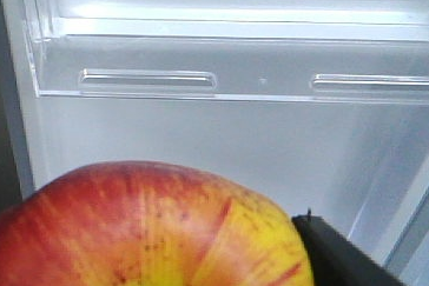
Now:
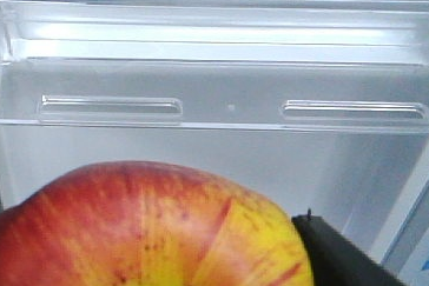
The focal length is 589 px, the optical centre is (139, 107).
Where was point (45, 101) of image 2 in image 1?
[86, 75]
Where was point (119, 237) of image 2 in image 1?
moved
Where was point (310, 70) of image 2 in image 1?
[337, 46]
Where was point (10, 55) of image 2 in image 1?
[51, 33]
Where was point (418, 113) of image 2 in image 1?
out of view
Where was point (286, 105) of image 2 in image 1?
[316, 79]
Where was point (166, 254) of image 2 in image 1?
moved
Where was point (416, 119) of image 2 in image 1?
out of view
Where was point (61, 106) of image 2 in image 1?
[102, 79]
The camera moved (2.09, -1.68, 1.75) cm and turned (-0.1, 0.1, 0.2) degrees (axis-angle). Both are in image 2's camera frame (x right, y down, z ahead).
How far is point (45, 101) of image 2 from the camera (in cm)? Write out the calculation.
Match in image 1: (86, 75)
Lens distortion: small
Without the rotation = (86, 75) rotated by (0.1, -0.1, -0.2) degrees = (85, 74)
Parallax in x = 85 - 45 = 40 px
Pixels from centre = 85 - 139 = -54 px
Depth = (focal length * move right - pixels from centre * move ahead) / parallax = (589 * 2.09 - (-54) * 1.75) / 40 = (1231.01 - (-94.5)) / 40 = 1325.51 / 40 = 33.1 cm
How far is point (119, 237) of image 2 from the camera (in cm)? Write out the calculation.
Match in image 1: it moved, so can't triangulate
Estimated depth ≈ 9.2 cm
